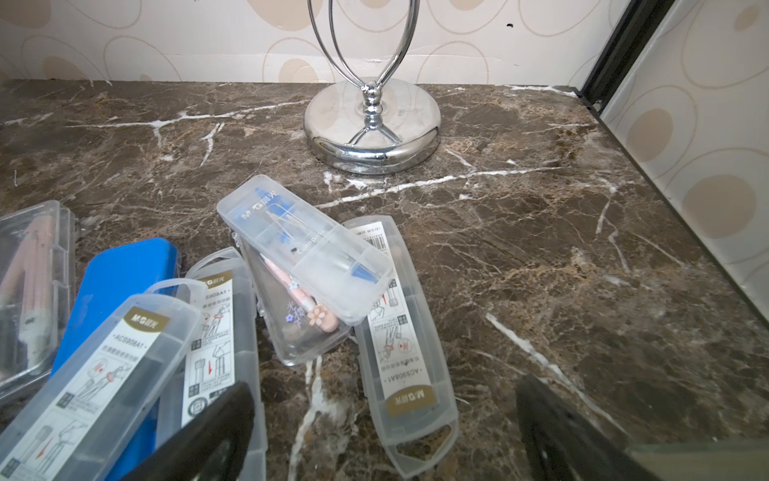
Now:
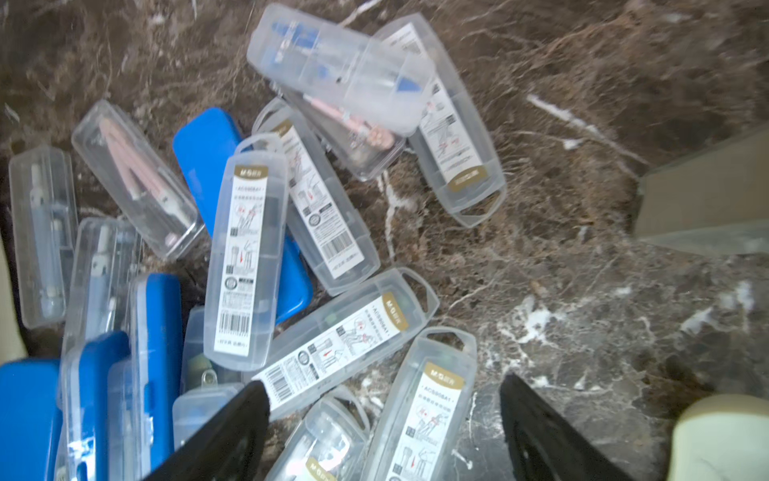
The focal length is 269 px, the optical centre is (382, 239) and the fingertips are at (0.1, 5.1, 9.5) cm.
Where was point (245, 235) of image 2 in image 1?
[76, 410]
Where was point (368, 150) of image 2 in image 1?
[305, 327]
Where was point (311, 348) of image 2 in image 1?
out of view
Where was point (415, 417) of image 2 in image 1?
out of view
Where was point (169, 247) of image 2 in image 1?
out of view
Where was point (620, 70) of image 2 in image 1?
[575, 314]
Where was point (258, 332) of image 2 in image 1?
out of view
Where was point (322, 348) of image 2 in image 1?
out of view
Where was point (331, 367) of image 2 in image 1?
out of view
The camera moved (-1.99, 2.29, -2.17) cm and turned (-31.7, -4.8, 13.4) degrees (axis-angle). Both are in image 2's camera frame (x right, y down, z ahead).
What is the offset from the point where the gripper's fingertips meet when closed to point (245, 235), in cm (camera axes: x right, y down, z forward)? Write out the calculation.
Same point in image 1: (76, 410)
Lens distortion: small, but non-square pixels can throw off triangulation
Depth ≈ 17.3 cm
Right of the camera = (x - centre x) * depth / focal length = (245 - 382) * 17.3 / 269 = -8.8 cm
Down from the camera = (y - centre y) * depth / focal length = (235 - 239) * 17.3 / 269 = -0.3 cm
Offset = (right, down, depth) - fingertips = (-8.8, -0.3, 17.3) - (0.1, 5.1, 9.5) = (-8.9, -5.4, 7.8) cm
Between the fingers? no
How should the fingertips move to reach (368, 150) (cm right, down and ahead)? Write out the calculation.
Same point in image 1: (305, 327)
Lens distortion: small, but non-square pixels can throw off triangulation
Depth ≈ 18.5 cm
Right of the camera ≈ -1.0 cm
Down from the camera ≈ -5.7 cm
Offset = (right, down, depth) - fingertips = (-1.0, -5.7, 18.5) - (0.1, 5.1, 9.5) = (-1.1, -10.8, 9.0) cm
Between the fingers? no
